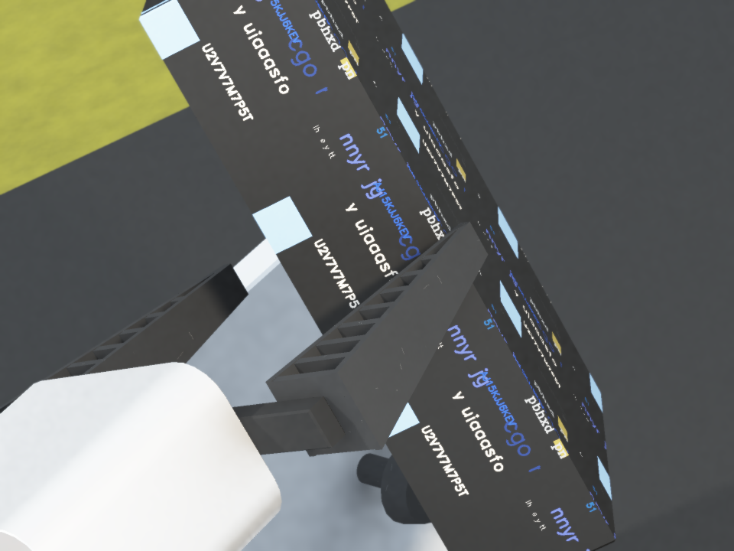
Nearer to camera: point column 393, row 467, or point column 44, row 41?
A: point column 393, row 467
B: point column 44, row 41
A
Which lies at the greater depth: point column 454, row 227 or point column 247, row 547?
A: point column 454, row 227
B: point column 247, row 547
B
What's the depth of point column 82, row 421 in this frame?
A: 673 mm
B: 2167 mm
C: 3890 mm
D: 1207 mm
A
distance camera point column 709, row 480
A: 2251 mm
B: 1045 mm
B
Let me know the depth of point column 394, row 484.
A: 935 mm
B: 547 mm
A
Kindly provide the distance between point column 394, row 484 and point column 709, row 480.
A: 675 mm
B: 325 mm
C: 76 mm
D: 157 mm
D
